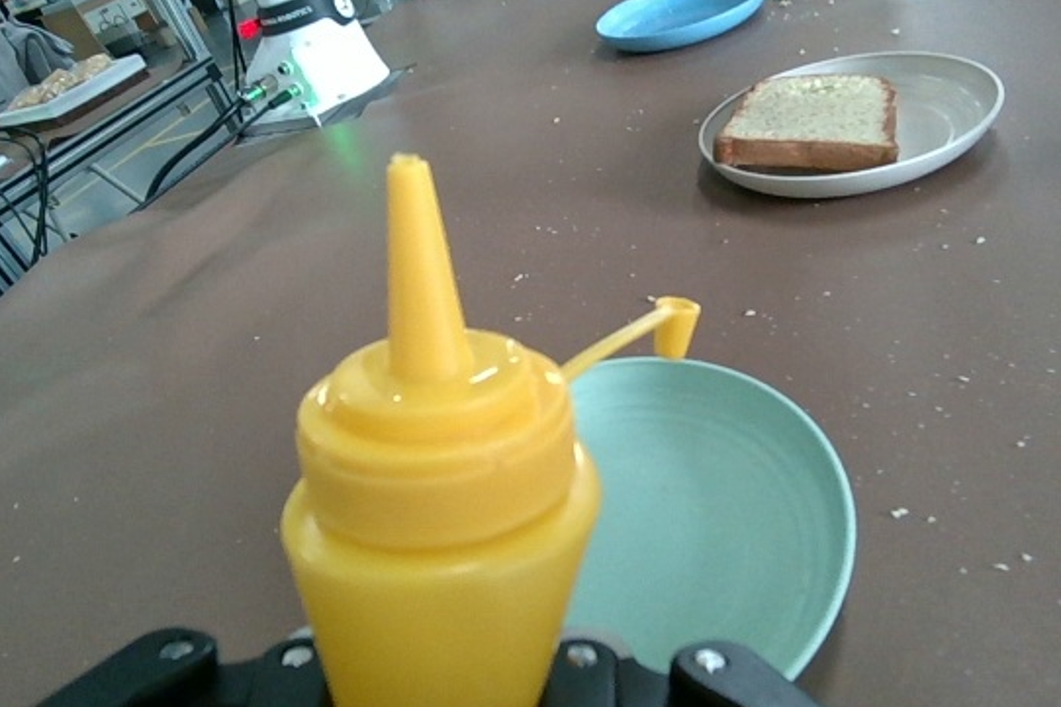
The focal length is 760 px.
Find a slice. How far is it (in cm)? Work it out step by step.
Pixel: (807, 122)
Endpoints: (727, 123), (895, 123)
Size in pixels = 895 - 727 = 168 px
True size ≈ 10.9 cm
Depth = focal length * true size / size in pixels = 760 * 10.9 / 168 = 49.3 cm
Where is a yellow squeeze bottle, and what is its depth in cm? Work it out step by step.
Pixel: (441, 516)
Endpoints: (298, 447), (589, 531)
Size in pixels = sqrt((589 - 298)^2 + (531 - 447)^2) = 303 px
True size ≈ 3.9 cm
Depth = focal length * true size / size in pixels = 760 * 3.9 / 303 = 9.8 cm
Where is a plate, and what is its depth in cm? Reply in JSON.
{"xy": [952, 98], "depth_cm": 52.8}
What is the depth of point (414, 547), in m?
0.09
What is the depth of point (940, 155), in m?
0.45
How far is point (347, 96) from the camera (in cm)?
104.2
